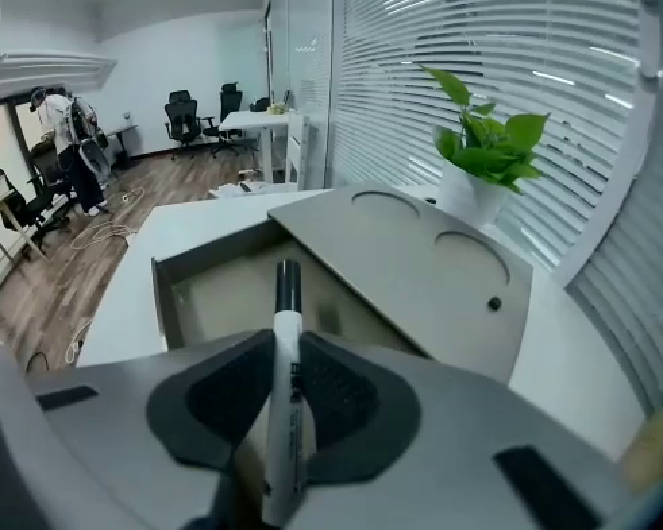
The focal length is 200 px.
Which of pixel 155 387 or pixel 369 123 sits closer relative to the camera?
pixel 155 387

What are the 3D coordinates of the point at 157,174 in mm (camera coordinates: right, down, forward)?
(-2481, -1263, 2077)

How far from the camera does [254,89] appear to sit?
2508 mm

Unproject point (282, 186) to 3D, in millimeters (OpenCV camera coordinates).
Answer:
(-213, -352, 850)

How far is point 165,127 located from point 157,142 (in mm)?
329

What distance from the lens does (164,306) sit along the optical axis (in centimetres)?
12.5

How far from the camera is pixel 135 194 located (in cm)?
165.2

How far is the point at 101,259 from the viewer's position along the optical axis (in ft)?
3.18

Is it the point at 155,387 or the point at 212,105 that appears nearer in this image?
the point at 155,387

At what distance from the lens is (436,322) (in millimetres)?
134

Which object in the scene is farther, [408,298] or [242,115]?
[242,115]

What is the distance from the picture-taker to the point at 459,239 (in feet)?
0.69

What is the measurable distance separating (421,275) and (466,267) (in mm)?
53

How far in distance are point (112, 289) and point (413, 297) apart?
298mm

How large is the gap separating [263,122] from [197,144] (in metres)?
2.83

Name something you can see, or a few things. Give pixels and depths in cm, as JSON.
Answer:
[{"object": "drawer", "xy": [223, 290], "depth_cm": 17.8}, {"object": "white marker", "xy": [281, 393], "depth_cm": 10.4}]

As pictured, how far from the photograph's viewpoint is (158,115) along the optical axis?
6.911 ft

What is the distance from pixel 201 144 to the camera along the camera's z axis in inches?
110.35
